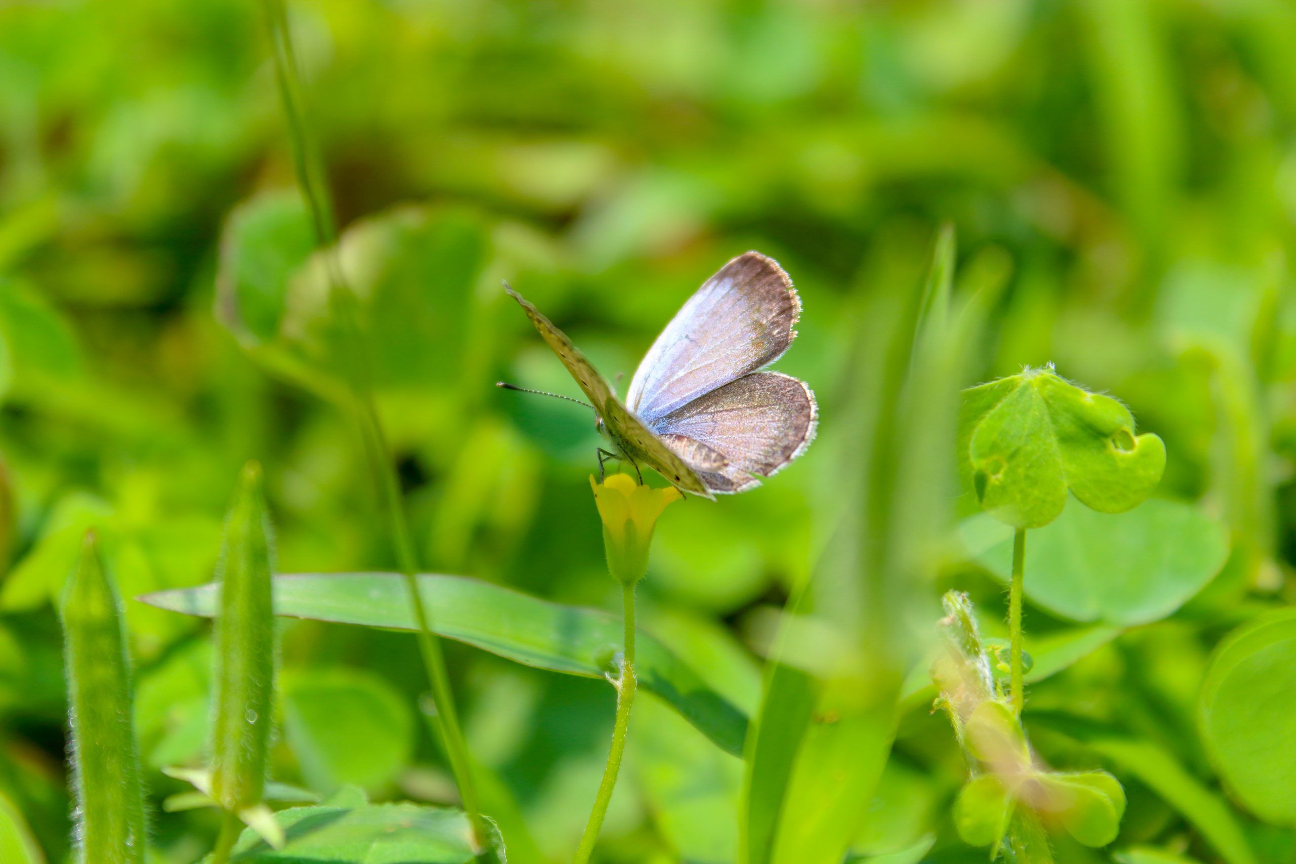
What depth does the camera see the clover leaf at x=1051, y=448 at? [cm] Digits only.
7.5
which one is more distant the spot at x=730, y=344 or the green seed pod at x=243, y=652
spot at x=730, y=344
Say the depth of the green leaf at x=494, y=630. [cm] Digits only.
7.7
How far are the clover leaf at x=1051, y=448 and the green seed pod at x=243, y=652 from each other? [cm] Digits only.
4.0
how far away is the spot at x=677, y=370 from the camera in this shot
[cm] Digits only.
9.2
